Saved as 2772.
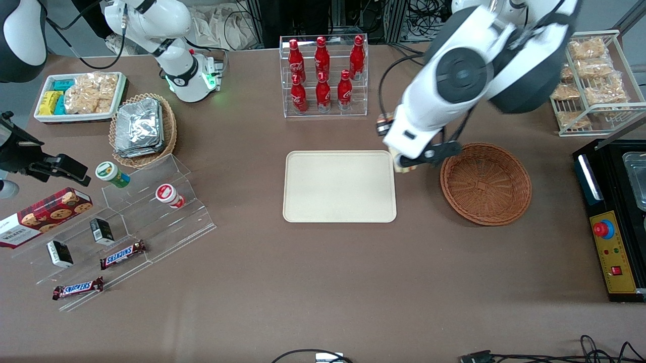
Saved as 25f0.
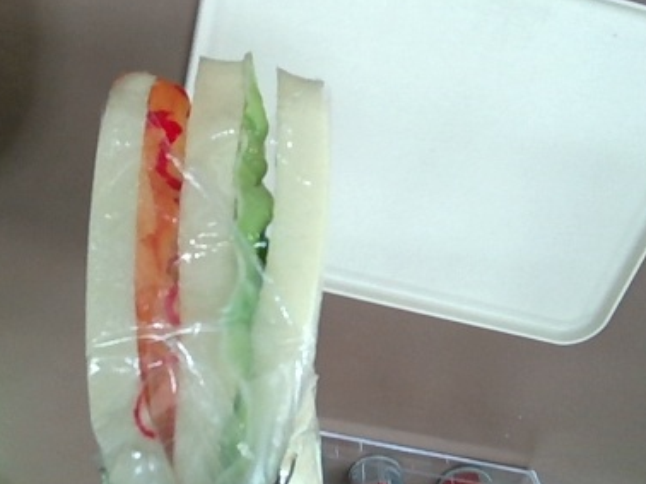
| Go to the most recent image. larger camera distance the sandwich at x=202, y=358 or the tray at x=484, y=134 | The tray |
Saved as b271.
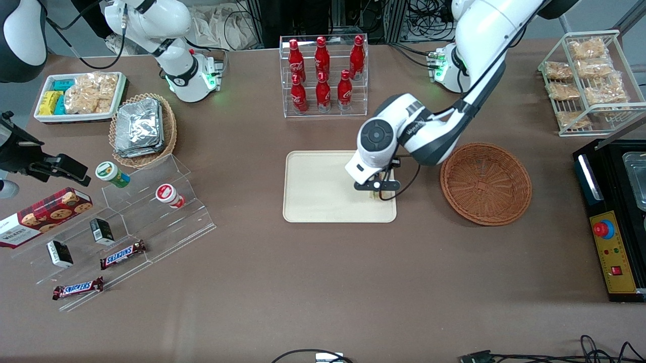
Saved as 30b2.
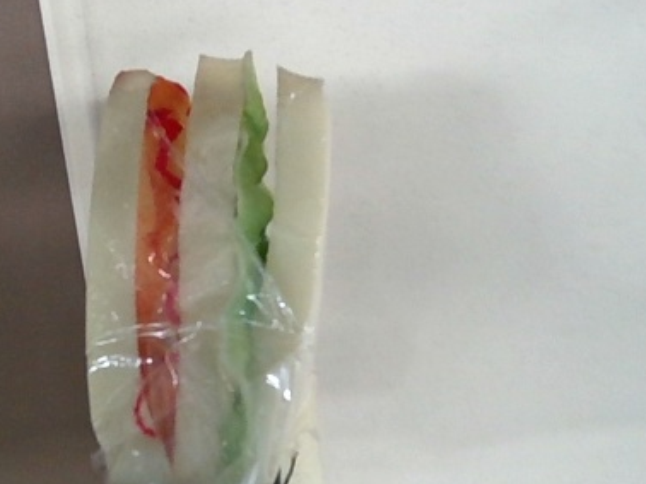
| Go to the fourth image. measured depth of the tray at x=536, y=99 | 231 millimetres |
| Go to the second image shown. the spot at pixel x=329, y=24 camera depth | 469 millimetres |
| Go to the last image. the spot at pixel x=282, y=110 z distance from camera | 156 millimetres |
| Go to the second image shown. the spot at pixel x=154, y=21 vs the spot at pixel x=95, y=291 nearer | The spot at pixel x=95, y=291 |
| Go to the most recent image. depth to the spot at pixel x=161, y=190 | 132 millimetres |
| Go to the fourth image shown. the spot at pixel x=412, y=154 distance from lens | 239 millimetres |
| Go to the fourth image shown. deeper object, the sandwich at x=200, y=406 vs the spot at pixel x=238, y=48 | The spot at pixel x=238, y=48 |
